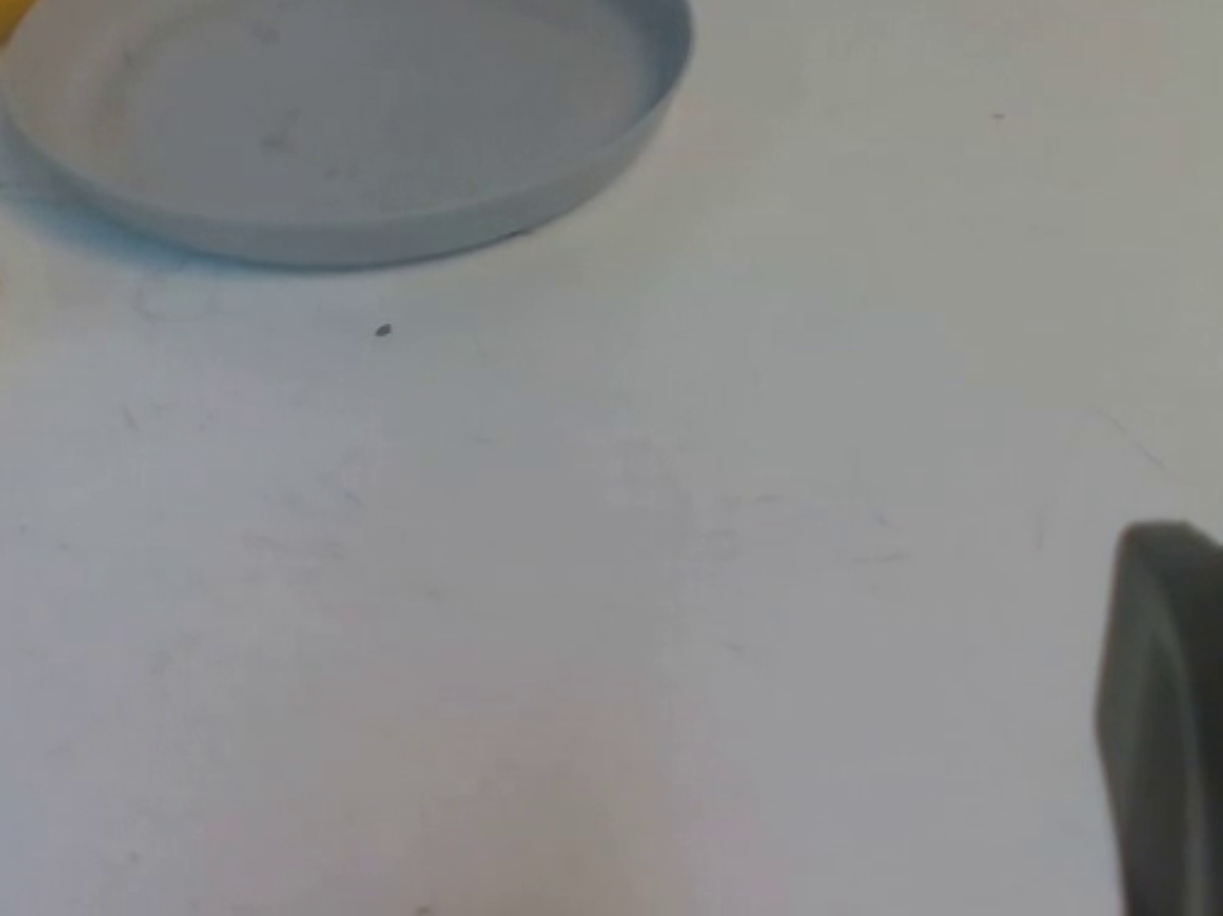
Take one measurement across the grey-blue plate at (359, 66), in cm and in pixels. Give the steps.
Physical size ≈ 19.1 cm
Opposite edges: (4, 112), (690, 43)
Size in the image = √((690 − 4)² + (112 − 43)²) = 689 px
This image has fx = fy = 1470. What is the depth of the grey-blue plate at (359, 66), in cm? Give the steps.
Distance = focal length × physical size / size in the image = 1470 × 19.1 / 689 = 40.8 cm
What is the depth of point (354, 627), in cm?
29.3
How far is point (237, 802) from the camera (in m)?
0.264
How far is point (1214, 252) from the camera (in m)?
0.390
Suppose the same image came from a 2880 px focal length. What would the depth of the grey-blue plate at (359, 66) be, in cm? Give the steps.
Distance = focal length × physical size / size in the image = 2880 × 19.1 / 689 = 79.8 cm
